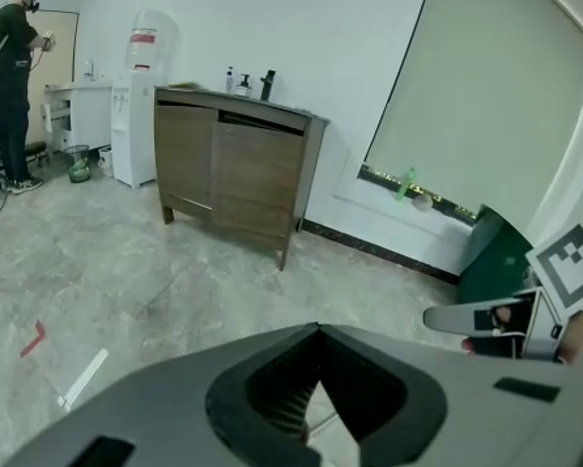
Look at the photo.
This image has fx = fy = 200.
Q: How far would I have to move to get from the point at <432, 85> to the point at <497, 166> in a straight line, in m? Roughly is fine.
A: Measured in 3D, the distance from the point at <432, 85> to the point at <497, 166> is 0.75 meters.
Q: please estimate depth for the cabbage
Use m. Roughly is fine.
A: I can't see the cabbage here.
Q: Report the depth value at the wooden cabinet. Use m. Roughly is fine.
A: The photo places the wooden cabinet at a depth of 0.81 meters.
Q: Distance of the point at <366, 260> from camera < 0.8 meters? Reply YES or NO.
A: NO
